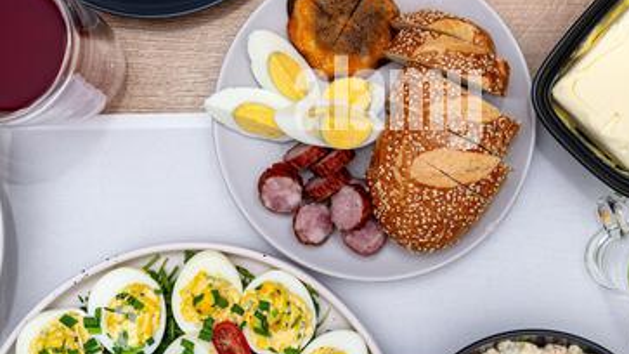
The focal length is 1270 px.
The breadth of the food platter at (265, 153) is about 0.265 meters.
